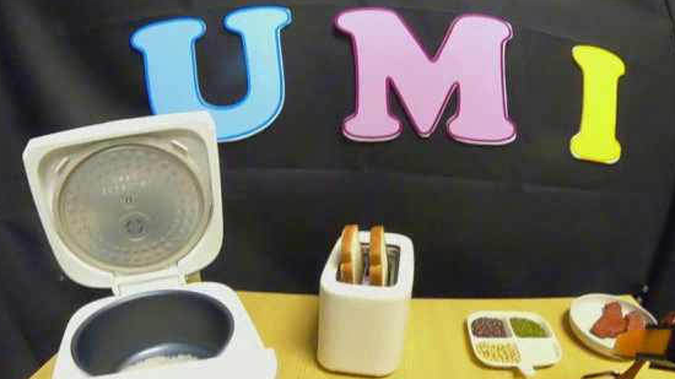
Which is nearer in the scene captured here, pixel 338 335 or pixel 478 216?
pixel 338 335

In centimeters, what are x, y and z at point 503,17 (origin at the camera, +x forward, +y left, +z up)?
(63.6, -33.3, 37.8)

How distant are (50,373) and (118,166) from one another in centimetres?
41.1

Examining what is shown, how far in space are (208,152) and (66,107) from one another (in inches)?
20.01

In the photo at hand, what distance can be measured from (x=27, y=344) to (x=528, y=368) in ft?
3.711

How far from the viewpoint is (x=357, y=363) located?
49.0cm

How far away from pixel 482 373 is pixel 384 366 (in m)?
0.158

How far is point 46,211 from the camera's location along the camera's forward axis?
15.08 inches

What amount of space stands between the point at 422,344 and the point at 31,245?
90.4 centimetres

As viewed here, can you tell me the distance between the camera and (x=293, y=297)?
28.52 inches

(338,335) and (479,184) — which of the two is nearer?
(338,335)

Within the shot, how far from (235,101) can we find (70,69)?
398 millimetres

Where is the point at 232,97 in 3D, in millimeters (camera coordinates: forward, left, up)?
(717, 191, 205)

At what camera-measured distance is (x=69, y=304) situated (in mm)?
770

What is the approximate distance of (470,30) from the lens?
0.657 metres

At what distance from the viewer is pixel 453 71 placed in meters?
0.689

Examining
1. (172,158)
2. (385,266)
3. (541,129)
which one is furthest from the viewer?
(541,129)

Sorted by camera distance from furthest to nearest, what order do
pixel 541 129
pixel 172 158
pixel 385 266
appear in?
pixel 541 129, pixel 385 266, pixel 172 158

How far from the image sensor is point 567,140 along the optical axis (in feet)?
2.237

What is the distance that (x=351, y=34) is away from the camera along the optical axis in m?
0.691

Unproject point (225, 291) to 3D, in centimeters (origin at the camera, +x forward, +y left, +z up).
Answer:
(45.8, 13.8, -14.4)

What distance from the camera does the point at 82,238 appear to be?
42.2 cm

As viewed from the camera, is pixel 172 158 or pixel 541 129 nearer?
pixel 172 158
